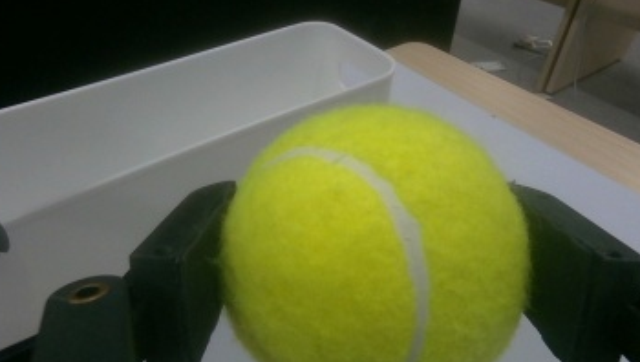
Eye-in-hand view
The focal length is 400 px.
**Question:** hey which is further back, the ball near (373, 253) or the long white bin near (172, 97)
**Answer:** long white bin

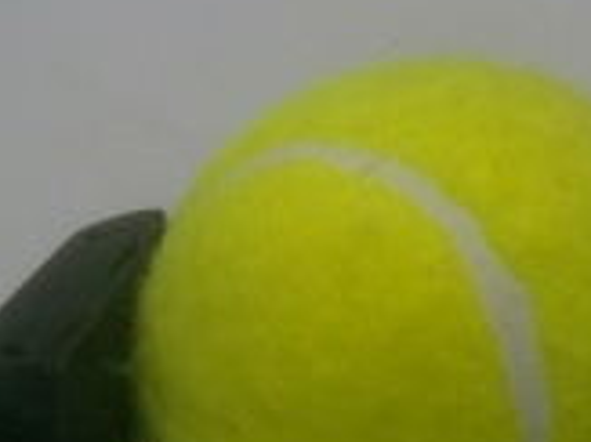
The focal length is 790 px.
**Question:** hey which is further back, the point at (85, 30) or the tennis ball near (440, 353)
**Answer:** point at (85, 30)

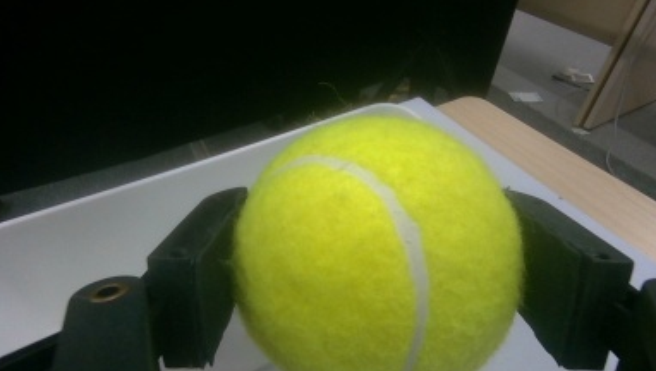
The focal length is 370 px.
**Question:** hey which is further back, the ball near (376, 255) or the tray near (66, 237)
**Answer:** tray

